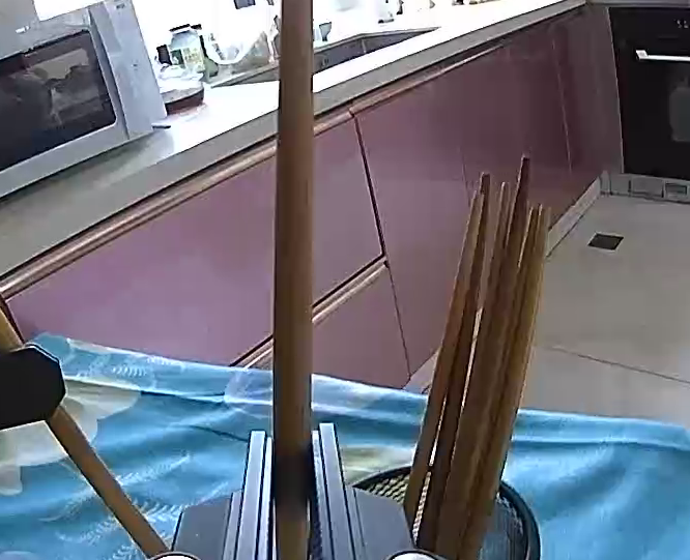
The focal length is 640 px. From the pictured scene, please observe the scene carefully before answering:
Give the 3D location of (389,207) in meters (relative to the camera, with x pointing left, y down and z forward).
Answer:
(-0.090, -0.147, 1.291)

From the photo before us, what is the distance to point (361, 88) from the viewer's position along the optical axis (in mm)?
1166

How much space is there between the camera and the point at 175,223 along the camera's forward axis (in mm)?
902

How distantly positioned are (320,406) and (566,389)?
1.186m

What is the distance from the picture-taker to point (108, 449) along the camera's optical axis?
43.8 centimetres

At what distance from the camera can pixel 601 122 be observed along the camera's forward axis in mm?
2178

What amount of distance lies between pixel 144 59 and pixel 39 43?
226mm

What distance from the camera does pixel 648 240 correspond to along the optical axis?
1968 millimetres

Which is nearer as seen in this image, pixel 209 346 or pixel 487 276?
pixel 487 276

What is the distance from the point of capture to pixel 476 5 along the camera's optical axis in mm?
2083

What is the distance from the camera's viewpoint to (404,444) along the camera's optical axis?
390 mm

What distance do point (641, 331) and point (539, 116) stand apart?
701 mm

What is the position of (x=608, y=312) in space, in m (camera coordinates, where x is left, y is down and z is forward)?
(-0.743, 0.086, 1.682)

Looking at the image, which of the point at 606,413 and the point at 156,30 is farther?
the point at 156,30

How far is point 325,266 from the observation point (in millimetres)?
1167

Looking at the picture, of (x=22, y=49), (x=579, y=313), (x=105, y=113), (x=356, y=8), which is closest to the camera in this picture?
(x=22, y=49)

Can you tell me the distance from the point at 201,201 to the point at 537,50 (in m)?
1.281

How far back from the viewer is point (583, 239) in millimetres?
2073

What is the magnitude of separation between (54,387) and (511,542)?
17.0cm

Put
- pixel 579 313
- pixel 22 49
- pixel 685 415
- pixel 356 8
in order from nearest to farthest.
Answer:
pixel 22 49 → pixel 685 415 → pixel 579 313 → pixel 356 8

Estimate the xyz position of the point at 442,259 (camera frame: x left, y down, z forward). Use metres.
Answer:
(-0.229, -0.048, 1.479)

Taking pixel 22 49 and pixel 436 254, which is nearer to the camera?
pixel 22 49

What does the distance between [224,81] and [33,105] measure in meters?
0.713
